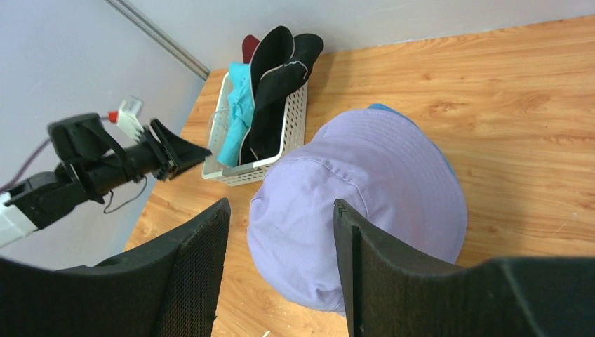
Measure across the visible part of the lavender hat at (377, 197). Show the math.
Real span ≈ 22.0 cm
Edges: (253, 256), (448, 164)
Span in the image = √((448 − 253)² + (256 − 164)²) = 216 px
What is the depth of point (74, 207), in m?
0.438
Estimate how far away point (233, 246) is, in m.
0.614
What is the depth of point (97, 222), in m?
0.808
